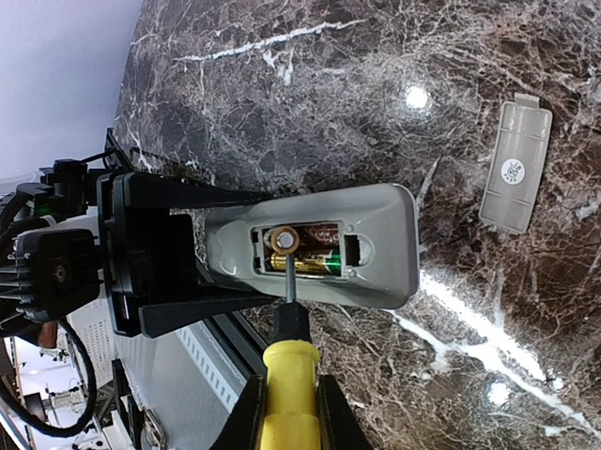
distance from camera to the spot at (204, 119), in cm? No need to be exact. Around 29 centimetres.
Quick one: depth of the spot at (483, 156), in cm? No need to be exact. The spot at (483, 156) sits about 13 centimetres away.
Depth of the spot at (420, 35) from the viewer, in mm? It's about 141 millimetres away.
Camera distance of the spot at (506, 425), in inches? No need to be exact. Roughly 5 inches from the viewpoint.
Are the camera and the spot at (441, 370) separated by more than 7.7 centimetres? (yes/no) yes
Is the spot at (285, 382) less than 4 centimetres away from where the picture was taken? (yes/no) no
